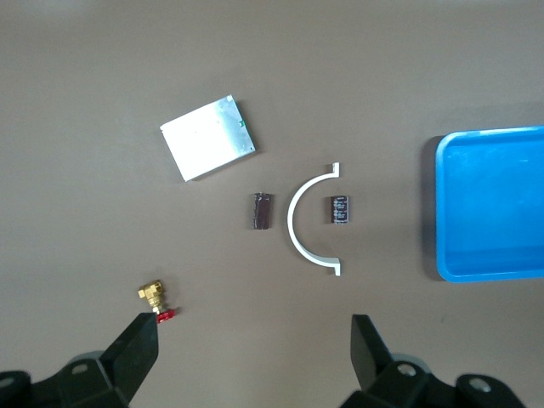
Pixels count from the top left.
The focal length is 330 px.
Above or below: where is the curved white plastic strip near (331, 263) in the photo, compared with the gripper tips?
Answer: above
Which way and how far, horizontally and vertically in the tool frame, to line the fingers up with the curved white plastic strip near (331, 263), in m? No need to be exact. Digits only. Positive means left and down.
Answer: [-0.11, 0.07]
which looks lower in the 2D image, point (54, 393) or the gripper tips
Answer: point (54, 393)
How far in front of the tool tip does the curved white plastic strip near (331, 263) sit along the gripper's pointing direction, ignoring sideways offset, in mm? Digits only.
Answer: 415
